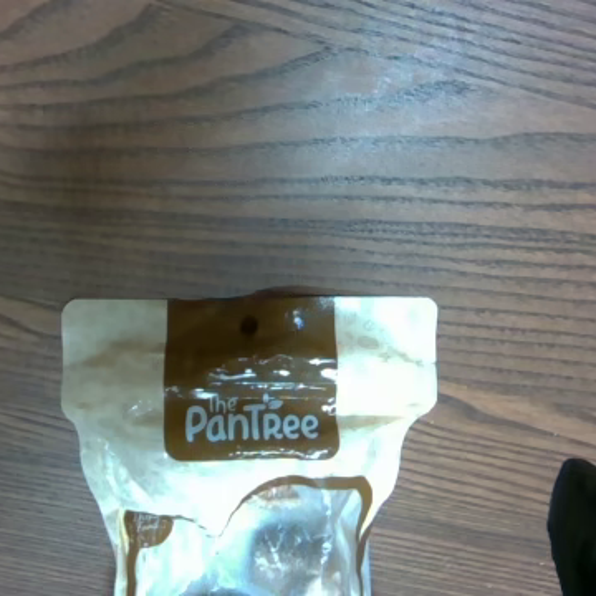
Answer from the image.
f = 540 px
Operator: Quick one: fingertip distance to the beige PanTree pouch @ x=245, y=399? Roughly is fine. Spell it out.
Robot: Twelve centimetres
